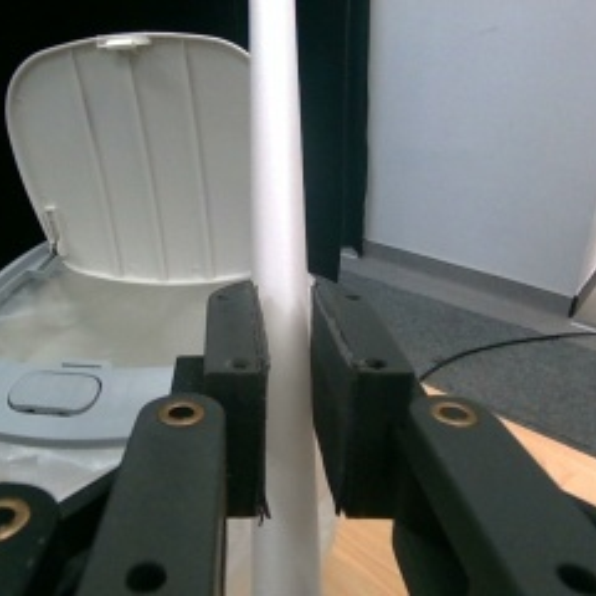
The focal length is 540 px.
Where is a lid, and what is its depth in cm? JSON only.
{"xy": [127, 108], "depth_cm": 30.7}
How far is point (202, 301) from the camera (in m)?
0.353
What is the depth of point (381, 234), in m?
2.020
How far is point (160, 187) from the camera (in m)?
0.330
